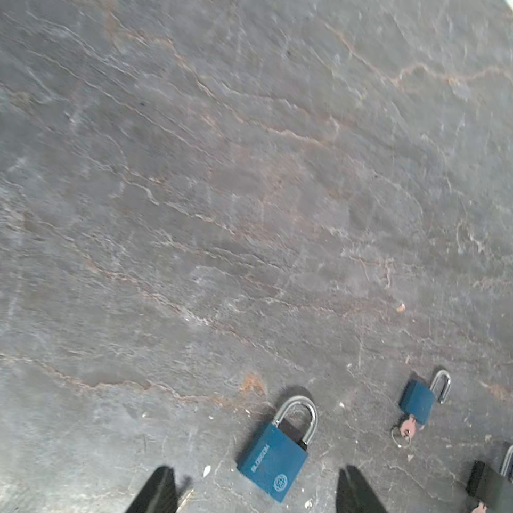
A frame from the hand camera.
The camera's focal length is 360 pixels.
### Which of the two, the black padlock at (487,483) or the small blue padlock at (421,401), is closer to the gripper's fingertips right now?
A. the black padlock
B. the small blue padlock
B.

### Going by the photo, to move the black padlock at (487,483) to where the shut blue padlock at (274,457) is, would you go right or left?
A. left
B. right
A.

